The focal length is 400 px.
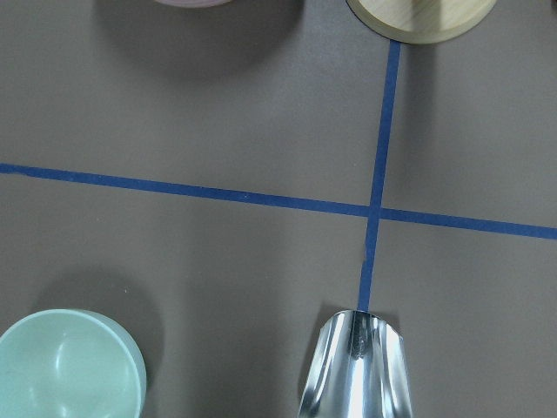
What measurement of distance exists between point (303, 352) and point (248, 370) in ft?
0.174

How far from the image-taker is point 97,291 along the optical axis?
0.382 m

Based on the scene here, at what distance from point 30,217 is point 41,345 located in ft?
0.397

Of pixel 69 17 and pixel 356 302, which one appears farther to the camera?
pixel 69 17

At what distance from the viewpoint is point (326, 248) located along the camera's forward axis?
1.199ft

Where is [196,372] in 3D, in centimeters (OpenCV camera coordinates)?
(-7.7, 15.2, 37.1)

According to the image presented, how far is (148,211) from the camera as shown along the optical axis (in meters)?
0.380

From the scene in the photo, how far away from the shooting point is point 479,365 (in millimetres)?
352

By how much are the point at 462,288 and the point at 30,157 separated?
0.422m

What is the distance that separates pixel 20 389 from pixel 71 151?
226 mm

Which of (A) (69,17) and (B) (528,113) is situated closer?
(B) (528,113)

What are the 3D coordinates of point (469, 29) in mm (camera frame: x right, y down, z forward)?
(171, -161, 362)

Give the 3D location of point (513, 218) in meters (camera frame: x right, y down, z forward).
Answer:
(0.206, 0.009, 0.354)

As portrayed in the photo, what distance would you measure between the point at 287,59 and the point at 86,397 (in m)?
0.365

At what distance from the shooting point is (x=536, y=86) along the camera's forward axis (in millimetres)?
356

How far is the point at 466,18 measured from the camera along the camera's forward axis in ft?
1.154

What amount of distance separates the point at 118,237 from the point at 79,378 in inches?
5.34

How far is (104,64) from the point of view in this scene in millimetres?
388

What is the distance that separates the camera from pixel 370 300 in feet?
1.184

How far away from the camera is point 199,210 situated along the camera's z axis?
37.6 centimetres
